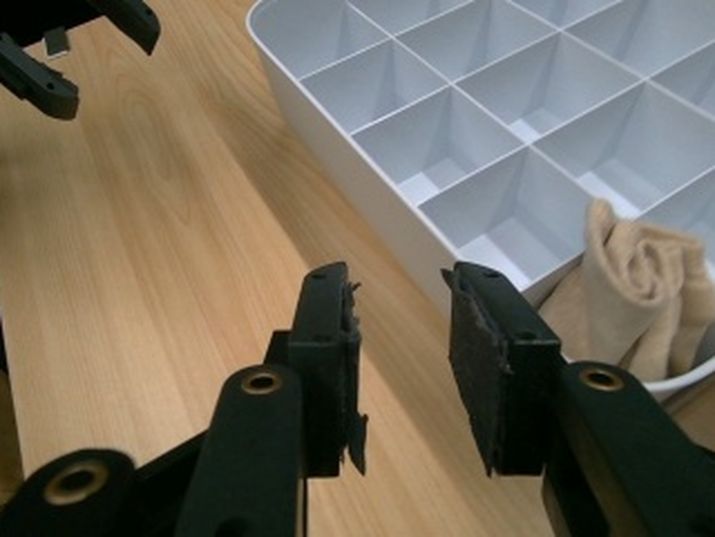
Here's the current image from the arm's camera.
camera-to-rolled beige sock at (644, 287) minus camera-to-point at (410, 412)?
-6.3cm

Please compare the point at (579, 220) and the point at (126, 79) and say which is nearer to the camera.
The point at (579, 220)

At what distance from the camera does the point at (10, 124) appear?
40.9cm

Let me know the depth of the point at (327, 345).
7.2cm

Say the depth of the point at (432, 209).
23.8cm

